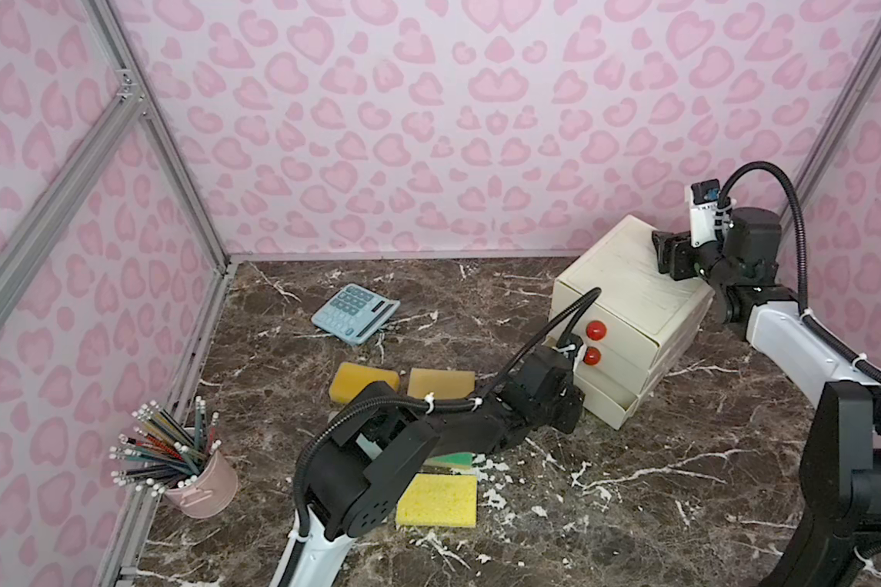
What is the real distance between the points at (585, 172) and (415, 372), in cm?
50.8
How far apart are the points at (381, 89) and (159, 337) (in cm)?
60.5
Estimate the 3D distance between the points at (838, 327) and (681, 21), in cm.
62.4
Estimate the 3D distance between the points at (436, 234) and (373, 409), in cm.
71.5
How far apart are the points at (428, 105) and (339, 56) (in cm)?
16.8
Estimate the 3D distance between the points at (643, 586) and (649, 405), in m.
0.300
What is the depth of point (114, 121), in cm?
87.8
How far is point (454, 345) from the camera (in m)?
1.085
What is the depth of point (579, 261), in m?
0.915
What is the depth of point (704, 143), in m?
1.073
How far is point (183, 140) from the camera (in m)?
1.057
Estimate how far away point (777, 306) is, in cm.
67.8
